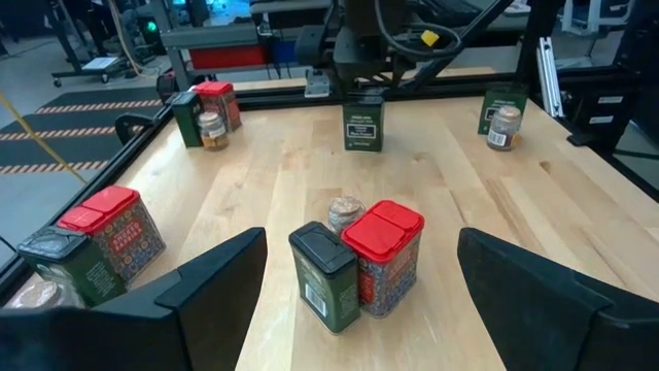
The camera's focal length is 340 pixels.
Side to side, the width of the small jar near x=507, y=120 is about 1.6 inches.
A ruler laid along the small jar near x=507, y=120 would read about 2.5 inches.
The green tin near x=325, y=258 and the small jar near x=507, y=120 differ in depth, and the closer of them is the green tin.
